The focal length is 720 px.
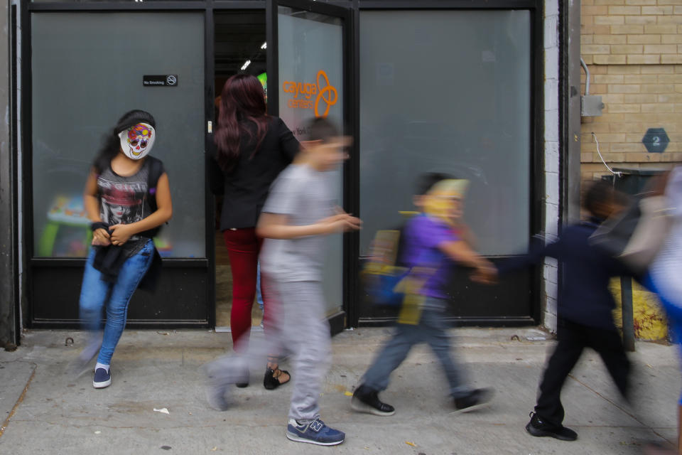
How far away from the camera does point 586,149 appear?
5617 millimetres

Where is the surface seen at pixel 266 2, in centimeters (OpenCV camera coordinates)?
(-51, -153, 491)

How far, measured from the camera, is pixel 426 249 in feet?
12.2

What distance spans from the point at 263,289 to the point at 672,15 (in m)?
3.86

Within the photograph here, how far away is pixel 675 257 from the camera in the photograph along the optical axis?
310 centimetres

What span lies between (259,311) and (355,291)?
1.10 m

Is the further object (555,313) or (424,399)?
(555,313)

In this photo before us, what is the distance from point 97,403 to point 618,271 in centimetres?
294

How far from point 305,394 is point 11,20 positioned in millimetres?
3632

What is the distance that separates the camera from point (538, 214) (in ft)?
18.9

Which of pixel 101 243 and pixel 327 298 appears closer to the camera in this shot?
pixel 101 243

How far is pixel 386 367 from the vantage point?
12.8 ft

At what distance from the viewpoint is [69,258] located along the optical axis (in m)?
5.54

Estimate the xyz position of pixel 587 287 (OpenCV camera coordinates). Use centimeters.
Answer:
(118, 29, 345)

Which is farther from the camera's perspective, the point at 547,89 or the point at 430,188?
the point at 547,89

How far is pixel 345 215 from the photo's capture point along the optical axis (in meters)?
3.45

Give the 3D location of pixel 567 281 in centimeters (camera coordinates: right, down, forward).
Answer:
(111, 27, 351)

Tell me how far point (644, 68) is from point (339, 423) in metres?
3.73

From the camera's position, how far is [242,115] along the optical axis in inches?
165

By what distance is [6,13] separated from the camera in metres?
5.04

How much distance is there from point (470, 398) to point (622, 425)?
2.86 ft
